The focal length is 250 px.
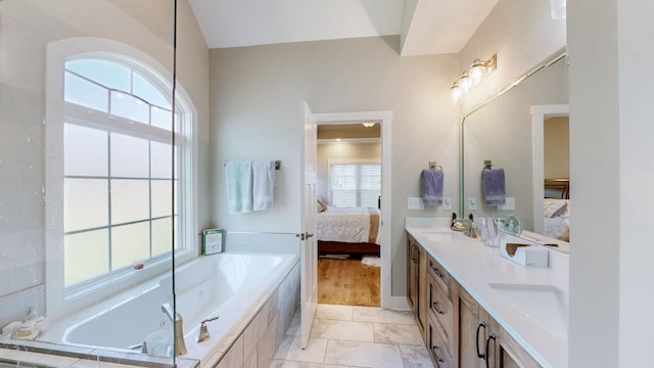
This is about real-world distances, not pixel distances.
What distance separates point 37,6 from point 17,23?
0.50 feet

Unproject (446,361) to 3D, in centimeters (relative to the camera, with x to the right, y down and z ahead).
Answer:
(68, 101, 141)

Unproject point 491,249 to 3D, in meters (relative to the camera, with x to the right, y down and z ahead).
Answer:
(1.13, 0.46, 1.71)

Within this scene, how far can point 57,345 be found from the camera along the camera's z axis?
3.64ft

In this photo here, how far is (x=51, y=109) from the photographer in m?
1.39

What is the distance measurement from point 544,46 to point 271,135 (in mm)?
2272

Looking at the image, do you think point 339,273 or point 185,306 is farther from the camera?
point 339,273

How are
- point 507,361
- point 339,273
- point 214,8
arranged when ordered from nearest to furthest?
point 507,361 < point 214,8 < point 339,273

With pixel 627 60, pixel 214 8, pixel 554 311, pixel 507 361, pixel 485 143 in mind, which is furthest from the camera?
pixel 214 8

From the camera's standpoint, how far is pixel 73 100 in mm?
1513

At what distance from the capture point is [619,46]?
35cm

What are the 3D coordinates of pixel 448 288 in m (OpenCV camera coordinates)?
(0.68, 0.59, 1.38)

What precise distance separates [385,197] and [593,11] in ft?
7.34

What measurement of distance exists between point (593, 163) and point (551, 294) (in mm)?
1028

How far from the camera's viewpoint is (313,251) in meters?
2.36

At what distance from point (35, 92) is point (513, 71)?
9.40 ft

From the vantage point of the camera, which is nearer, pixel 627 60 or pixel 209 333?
pixel 627 60

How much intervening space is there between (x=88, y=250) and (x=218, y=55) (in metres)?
2.22

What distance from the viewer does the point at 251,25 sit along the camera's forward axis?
2.59m

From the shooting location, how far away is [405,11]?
2.29 meters

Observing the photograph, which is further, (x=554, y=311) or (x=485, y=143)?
(x=485, y=143)

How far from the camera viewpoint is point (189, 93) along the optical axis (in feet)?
8.18

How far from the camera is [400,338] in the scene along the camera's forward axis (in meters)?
2.04
